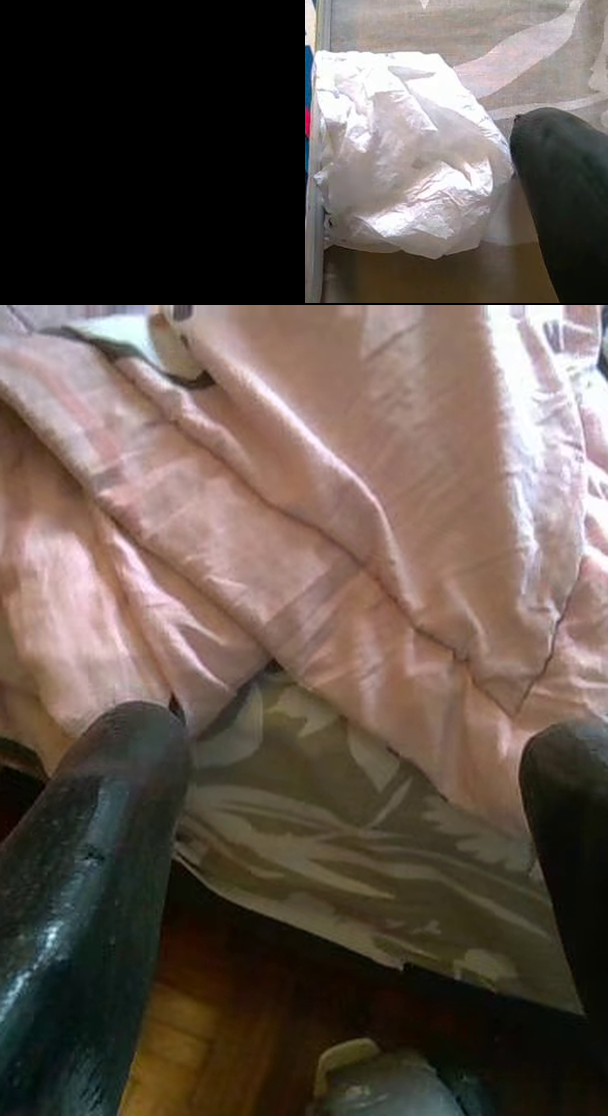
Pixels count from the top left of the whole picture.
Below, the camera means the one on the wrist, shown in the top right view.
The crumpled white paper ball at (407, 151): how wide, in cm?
about 4.5cm
